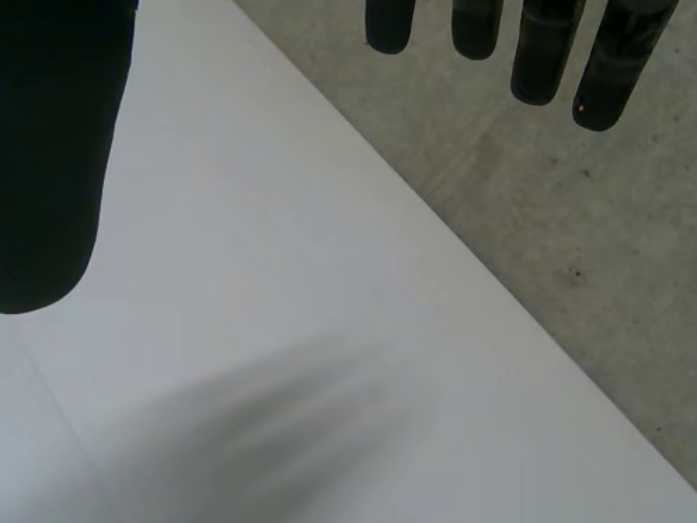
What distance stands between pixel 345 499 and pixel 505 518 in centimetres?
13.8

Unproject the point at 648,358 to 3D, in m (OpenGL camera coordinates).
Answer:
(0.339, -0.109, -0.612)

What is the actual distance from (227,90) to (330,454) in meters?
0.46

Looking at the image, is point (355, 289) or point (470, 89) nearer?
point (355, 289)

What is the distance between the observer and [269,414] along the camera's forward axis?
1.121 feet

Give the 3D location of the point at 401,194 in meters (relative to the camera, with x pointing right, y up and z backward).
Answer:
(0.069, 0.087, -0.711)

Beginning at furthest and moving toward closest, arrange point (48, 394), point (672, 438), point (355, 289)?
point (672, 438)
point (355, 289)
point (48, 394)

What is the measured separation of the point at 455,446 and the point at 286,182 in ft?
0.97

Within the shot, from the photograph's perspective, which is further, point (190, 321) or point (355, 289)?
point (355, 289)

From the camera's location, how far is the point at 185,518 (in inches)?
10.81

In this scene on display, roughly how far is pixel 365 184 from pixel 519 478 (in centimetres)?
37.2

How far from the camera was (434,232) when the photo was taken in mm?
681

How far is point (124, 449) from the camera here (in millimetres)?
283

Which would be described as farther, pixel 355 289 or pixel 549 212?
pixel 549 212

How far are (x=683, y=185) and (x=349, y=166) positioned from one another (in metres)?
0.37

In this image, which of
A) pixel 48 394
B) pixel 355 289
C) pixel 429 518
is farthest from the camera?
pixel 355 289

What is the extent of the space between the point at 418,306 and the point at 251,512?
0.896 ft

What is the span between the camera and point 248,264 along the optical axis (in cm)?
43.0

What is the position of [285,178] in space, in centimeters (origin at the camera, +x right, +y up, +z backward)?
(-6.3, 8.4, -56.1)

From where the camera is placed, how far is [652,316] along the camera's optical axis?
60.4 centimetres

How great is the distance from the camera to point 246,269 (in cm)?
42.4

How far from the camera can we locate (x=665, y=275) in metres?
0.59

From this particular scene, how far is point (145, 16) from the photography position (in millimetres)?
681
